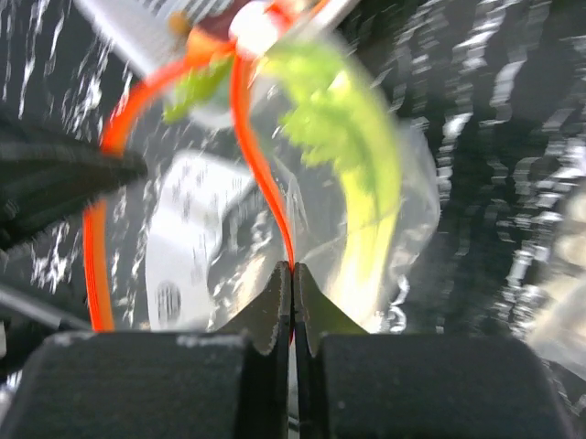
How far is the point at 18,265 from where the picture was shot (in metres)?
0.535

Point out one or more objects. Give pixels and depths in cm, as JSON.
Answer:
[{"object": "white label", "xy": [189, 248], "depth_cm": 46.7}]

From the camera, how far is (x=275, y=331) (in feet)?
0.256

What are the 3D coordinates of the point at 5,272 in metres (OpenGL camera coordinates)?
(-0.445, -0.074, -0.541)

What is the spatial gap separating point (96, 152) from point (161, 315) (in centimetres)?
34.3

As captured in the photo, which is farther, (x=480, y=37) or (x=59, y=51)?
(x=59, y=51)

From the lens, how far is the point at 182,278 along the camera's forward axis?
0.469m

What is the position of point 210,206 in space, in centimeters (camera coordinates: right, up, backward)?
(-11.1, 2.2, -45.9)

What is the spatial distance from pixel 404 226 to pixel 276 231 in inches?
5.95

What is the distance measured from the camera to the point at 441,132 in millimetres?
395

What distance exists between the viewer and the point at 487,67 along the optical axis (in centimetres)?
38.4

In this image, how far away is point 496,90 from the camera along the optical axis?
0.382 metres

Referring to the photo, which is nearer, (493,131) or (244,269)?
(493,131)

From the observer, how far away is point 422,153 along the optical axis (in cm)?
40.0

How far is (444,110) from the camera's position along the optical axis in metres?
0.394

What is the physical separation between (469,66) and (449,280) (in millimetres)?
236

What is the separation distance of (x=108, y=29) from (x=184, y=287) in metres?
0.309

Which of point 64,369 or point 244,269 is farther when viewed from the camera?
point 244,269
